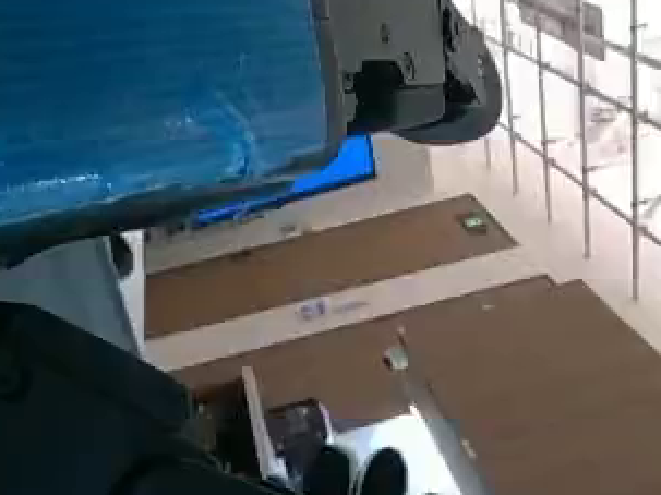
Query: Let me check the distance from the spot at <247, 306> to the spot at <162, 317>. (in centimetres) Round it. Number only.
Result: 42
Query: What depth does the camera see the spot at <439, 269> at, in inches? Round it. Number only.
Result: 175
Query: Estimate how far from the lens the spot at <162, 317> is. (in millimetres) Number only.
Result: 4272
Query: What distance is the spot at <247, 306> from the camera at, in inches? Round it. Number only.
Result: 169
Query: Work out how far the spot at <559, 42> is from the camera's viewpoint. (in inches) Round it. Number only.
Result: 180
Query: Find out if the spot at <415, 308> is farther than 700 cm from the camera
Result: no
